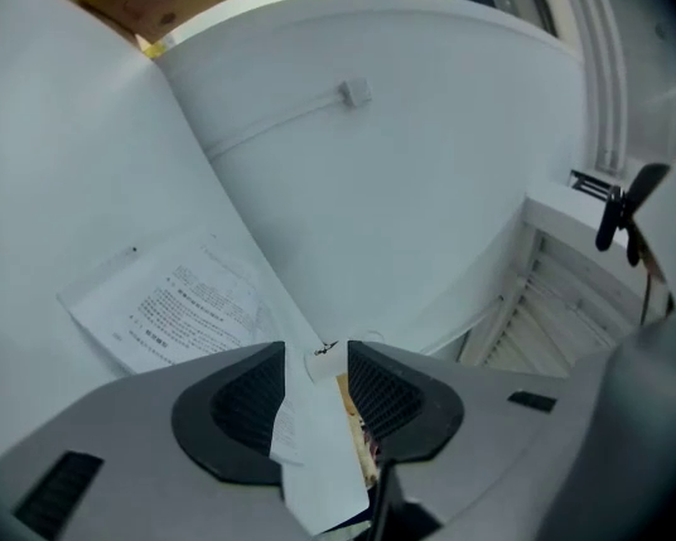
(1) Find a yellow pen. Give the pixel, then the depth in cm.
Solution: I can't see the yellow pen here.
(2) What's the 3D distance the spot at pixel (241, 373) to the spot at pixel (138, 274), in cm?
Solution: About 16.7 cm, straight-line.
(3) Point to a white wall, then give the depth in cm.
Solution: (414, 160), 66.1 cm
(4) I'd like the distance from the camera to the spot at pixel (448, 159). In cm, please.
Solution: Its depth is about 70.0 cm.
